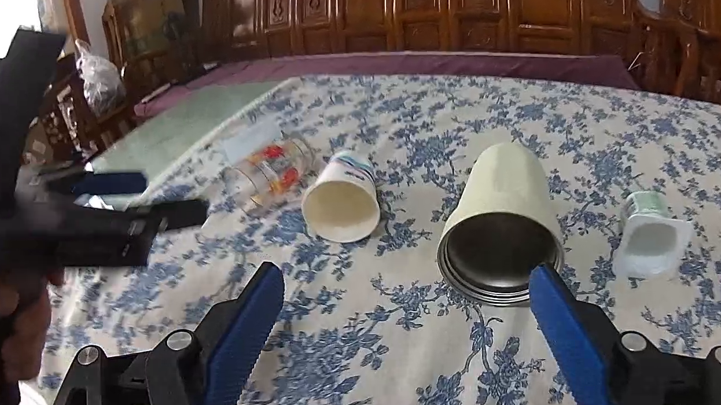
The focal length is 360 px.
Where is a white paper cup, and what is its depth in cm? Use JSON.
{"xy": [339, 205], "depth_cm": 32.6}
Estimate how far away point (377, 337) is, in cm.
24.9
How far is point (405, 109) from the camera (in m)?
0.585
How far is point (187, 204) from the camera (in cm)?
17.1
